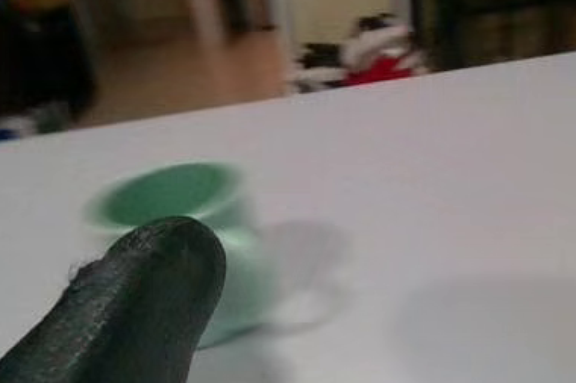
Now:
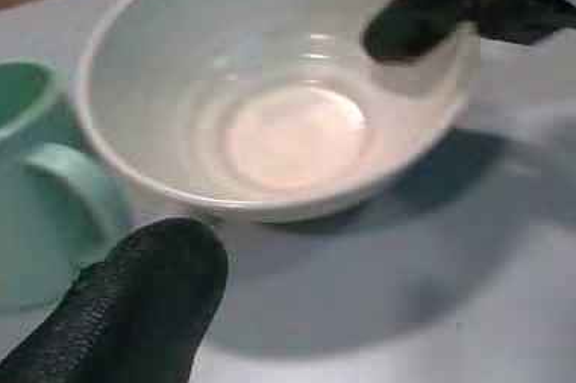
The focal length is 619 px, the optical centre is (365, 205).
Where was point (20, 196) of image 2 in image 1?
hidden
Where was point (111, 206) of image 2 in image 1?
[264, 297]
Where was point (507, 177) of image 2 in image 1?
out of view
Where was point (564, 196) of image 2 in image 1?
out of view
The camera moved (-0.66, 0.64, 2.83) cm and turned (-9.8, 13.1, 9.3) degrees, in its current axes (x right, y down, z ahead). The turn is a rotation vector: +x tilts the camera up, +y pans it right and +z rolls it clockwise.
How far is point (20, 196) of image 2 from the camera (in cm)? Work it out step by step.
Match in image 1: hidden, so can't triangulate
Depth by eye ≈ 22.8 cm
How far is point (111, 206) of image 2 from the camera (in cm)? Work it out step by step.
Match in image 1: (264, 297)
Lens distortion: small
Without the rotation = (264, 297) rotated by (9.8, -13.1, -9.3) degrees = (122, 221)
Disparity in y = 221 − 206 = 15 px
Pixels from centre = 221 − 205 = 16 px
Depth = (focal length × move down − pixels from centre × move ahead) / disparity = (619 × 0.64 − 16 × 2.83) / 15 = (396.16 − 45.28) / 15 = 350.88 / 15 = 23.4 cm
